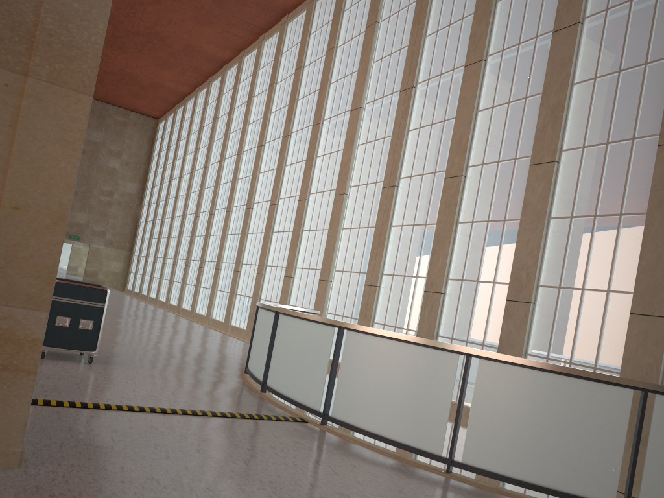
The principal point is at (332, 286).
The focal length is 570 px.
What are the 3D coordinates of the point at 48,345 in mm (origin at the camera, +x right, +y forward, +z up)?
(-5406, 10934, -1130)

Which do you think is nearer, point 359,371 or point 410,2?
point 359,371

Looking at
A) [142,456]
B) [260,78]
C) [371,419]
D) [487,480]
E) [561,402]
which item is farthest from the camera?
[260,78]

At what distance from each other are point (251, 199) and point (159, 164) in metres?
26.6

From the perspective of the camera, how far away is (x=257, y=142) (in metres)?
32.4

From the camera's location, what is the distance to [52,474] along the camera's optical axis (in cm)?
526

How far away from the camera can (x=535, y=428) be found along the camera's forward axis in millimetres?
7438

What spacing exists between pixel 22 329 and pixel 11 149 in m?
1.62

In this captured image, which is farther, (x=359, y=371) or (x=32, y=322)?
(x=359, y=371)

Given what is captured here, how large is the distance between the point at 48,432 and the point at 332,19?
24.5 m

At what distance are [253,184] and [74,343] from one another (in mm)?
21401

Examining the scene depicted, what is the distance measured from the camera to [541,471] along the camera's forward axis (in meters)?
7.36

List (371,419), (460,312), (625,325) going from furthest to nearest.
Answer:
1. (460,312)
2. (625,325)
3. (371,419)

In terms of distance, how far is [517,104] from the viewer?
1561cm

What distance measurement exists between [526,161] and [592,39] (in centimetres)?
316

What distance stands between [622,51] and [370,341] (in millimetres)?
9502

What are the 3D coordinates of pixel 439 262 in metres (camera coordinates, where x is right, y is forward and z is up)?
(3.19, 16.97, 0.72)

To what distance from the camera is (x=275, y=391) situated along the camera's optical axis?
430 inches

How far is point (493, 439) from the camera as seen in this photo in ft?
25.1

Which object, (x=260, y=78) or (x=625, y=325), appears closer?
(x=625, y=325)

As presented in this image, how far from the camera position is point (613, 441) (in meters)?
7.14

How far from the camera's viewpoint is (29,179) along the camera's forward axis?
5202mm

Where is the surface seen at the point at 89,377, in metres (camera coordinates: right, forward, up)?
(-4.25, 10.04, -1.58)
